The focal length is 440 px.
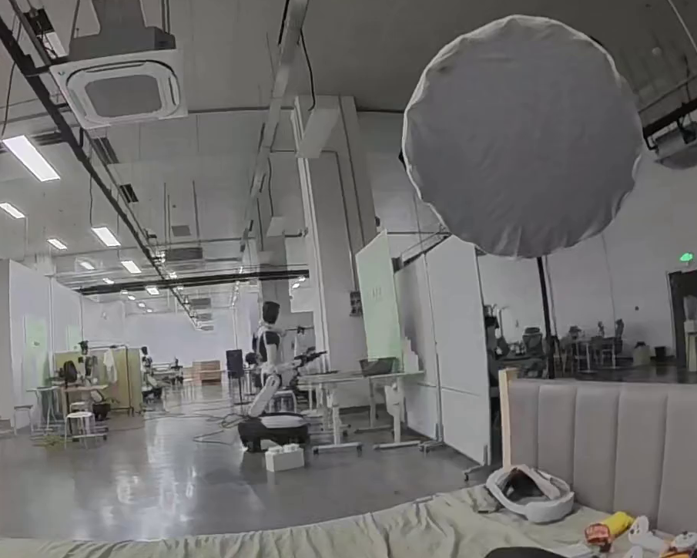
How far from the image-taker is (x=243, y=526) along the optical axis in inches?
90.39

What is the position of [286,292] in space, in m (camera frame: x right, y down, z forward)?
(-1.065, 0.231, 7.576)

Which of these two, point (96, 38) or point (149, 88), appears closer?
point (96, 38)

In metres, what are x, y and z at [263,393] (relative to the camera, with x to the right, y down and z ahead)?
(-0.858, 1.174, 4.324)

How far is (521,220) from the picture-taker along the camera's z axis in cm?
150.8

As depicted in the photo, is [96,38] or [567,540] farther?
[96,38]

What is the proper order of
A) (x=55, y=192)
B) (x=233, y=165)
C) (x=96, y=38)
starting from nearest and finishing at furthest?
(x=96, y=38)
(x=55, y=192)
(x=233, y=165)

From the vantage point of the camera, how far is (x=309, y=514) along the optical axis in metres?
2.44

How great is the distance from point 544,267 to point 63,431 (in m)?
5.98

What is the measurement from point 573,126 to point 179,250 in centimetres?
749.9

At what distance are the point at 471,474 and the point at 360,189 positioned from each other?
5.03 metres

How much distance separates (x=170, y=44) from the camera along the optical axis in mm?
2995

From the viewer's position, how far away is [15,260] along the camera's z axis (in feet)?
20.43

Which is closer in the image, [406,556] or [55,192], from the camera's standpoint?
[406,556]

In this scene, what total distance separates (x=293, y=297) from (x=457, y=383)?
186.80 inches

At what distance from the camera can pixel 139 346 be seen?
22.162 feet

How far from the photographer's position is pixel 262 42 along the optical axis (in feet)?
17.86

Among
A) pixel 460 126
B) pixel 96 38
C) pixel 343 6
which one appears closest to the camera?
pixel 460 126

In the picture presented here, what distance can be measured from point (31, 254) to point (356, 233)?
5803 mm

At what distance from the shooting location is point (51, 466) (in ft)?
11.57

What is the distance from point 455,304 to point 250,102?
5032 millimetres

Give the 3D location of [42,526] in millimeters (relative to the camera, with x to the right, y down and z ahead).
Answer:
(-1927, 1608, 2029)

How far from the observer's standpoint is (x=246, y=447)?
422.5 cm
